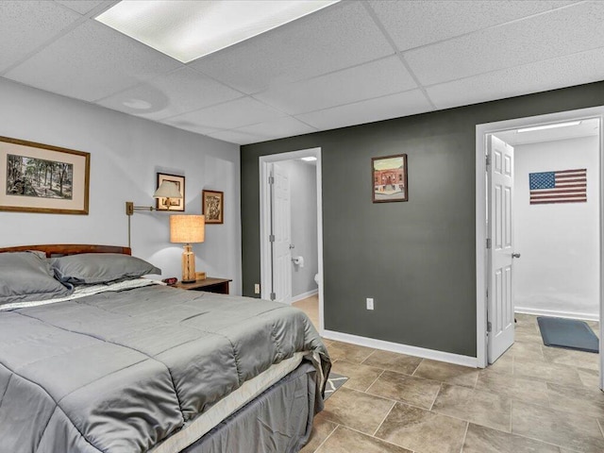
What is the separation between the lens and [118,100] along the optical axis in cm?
287

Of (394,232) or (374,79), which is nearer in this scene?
(374,79)

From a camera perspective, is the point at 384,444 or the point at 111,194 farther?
the point at 111,194

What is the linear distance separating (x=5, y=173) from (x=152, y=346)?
209 centimetres

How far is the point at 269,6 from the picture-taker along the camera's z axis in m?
1.82

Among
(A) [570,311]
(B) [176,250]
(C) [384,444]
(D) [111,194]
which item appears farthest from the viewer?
(A) [570,311]

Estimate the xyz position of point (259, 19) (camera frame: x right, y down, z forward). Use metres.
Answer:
(-0.24, -1.15, 1.89)

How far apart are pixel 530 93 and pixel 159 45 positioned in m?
2.85

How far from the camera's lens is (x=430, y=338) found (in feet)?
10.8

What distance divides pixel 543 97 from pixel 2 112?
4.16m

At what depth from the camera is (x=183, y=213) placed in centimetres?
378

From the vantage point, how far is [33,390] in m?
1.13

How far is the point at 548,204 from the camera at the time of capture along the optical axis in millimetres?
4699

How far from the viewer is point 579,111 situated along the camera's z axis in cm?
263

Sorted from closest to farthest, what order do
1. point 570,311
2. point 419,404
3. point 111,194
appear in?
1. point 419,404
2. point 111,194
3. point 570,311

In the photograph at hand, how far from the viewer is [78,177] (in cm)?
287

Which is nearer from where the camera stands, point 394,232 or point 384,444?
point 384,444

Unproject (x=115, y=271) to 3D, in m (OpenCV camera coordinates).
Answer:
(-1.45, 0.35, 2.64)

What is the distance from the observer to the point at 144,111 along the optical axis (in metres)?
3.16

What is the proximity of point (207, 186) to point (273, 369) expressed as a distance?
276 cm

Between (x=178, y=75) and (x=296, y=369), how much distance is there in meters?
2.15

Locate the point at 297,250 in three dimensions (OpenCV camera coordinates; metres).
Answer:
(-0.07, 0.42, 5.94)

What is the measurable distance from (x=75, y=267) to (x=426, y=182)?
3063 mm
